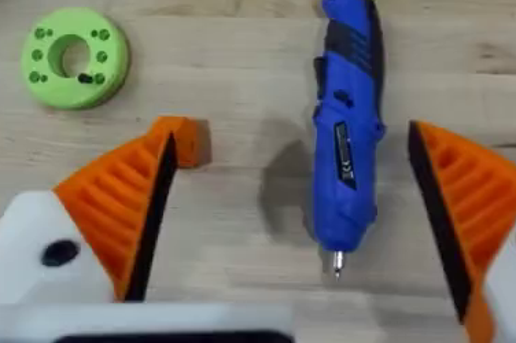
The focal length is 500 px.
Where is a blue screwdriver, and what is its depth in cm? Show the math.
Pixel: (350, 65)
Opposite edges: (316, 135), (383, 135)
Size in the image = 383 - 316 = 67 px
True size: about 5.2 cm
Distance = focal length * true size / size in the image = 500 * 5.2 / 67 = 38.8 cm
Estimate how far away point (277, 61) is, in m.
0.43
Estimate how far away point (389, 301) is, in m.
0.40
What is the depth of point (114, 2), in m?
0.45
